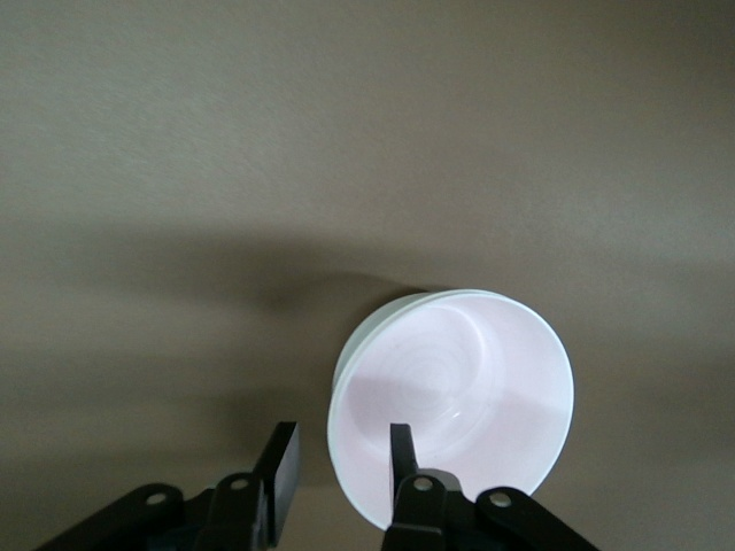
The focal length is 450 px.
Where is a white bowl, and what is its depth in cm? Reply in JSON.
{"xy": [465, 366], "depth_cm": 24.2}
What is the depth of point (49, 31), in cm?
17.5
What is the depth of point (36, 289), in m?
0.191
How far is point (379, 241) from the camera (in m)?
0.229
